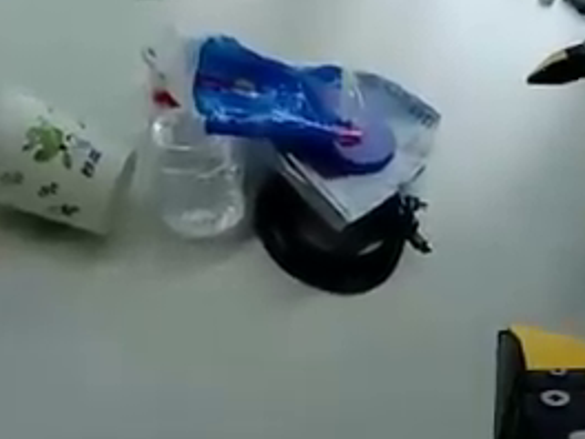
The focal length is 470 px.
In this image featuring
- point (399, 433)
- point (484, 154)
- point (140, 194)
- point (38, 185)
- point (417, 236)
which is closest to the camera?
point (38, 185)

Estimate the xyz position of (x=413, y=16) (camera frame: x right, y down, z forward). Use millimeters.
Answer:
(202, -315, 681)

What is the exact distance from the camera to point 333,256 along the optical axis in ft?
0.970

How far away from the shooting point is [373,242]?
0.311m

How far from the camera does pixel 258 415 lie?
22.6cm

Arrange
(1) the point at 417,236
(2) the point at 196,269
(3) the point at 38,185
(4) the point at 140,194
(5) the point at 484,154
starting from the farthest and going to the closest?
(5) the point at 484,154 > (1) the point at 417,236 > (4) the point at 140,194 > (2) the point at 196,269 > (3) the point at 38,185

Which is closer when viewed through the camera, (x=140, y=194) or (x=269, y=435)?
(x=269, y=435)

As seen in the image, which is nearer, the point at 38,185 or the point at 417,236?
the point at 38,185

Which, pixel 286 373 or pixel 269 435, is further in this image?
pixel 286 373

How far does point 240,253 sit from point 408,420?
145 millimetres

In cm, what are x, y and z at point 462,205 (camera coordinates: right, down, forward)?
(14.8, -0.8, 39.0)

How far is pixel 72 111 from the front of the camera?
1.059ft

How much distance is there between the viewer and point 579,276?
0.374 metres

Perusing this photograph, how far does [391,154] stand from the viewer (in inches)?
14.04

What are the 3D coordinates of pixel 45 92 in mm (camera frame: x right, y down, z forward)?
(-198, -98, 327)

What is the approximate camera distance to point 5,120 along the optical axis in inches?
8.34

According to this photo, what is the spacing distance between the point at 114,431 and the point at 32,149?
15.0 cm

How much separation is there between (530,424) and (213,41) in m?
0.243

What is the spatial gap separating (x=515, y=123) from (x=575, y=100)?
0.263 m

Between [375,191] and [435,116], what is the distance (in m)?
0.152

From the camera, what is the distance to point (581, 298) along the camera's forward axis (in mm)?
356

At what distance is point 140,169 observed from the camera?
309mm

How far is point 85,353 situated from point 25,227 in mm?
90
